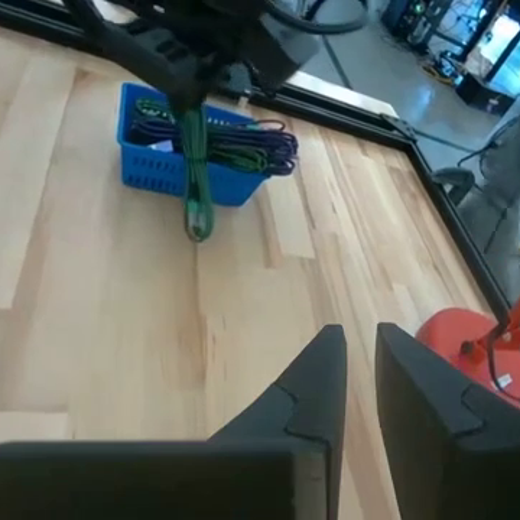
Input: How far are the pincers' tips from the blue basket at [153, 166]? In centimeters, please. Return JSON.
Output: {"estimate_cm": 39.4}
